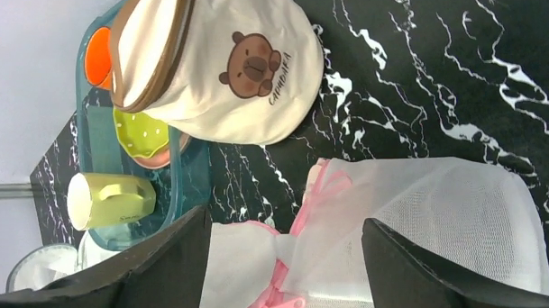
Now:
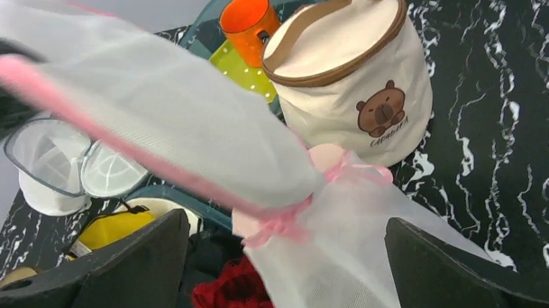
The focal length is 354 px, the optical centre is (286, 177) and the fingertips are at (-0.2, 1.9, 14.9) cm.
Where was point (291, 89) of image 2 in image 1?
[151, 109]
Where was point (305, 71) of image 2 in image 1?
[142, 86]
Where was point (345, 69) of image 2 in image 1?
[166, 58]
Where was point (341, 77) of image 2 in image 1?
[173, 69]
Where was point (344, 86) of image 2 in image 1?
[185, 74]
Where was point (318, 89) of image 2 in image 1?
[167, 95]
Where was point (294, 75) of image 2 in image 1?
[136, 96]
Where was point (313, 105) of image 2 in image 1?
[183, 110]
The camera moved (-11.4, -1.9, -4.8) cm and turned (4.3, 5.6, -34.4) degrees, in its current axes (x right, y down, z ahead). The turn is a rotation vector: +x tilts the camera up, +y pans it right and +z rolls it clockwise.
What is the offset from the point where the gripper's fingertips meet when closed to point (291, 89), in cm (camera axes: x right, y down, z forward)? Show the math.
Match in image 1: (151, 109)
Lens distortion: small
With the camera's turn undone = (151, 109) rotated by (-4.3, -5.6, 34.4) degrees = (171, 58)
Disparity in x = 171 - 291 = -120 px
Pixels from centre = 171 - 286 = -115 px
Depth = (focal length × move right - pixels from centre × move ahead) / disparity = (354 × (-11.4) - (-115) × (-4.8)) / (-120) = (-4035.6 - 552) / (-120) = -4587.6 / (-120) = 38.2 cm
Right of the camera = (x - centre x) × depth / focal length = (291 - 286) × 38.2 / 354 = 0.5 cm
Down from the camera = (y - centre y) × depth / focal length = (89 - 177) × 38.2 / 354 = -9.5 cm
Offset = (right, down, depth) - fingertips = (0.5, -9.5, 38.2) - (-0.2, 1.9, 14.9) = (0.7, -11.4, 23.3) cm
Between the fingers? no
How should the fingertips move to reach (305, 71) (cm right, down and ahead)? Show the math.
Match in image 1: (142, 86)
Lens distortion: small
With the camera's turn undone = (142, 86) rotated by (-4.3, -5.6, 34.4) degrees = (177, 34)
Disparity in x = 177 - 305 = -128 px
Pixels from centre = 177 - 286 = -109 px
Depth = (focal length × move right - pixels from centre × move ahead) / disparity = (354 × (-11.4) - (-109) × (-4.8)) / (-128) = (-4035.6 - 523.2) / (-128) = -4558.8 / (-128) = 35.6 cm
Right of the camera = (x - centre x) × depth / focal length = (305 - 286) × 35.6 / 354 = 1.9 cm
Down from the camera = (y - centre y) × depth / focal length = (71 - 177) × 35.6 / 354 = -10.7 cm
Offset = (right, down, depth) - fingertips = (1.9, -10.7, 35.6) - (-0.2, 1.9, 14.9) = (2.1, -12.6, 20.7) cm
Between the fingers? no
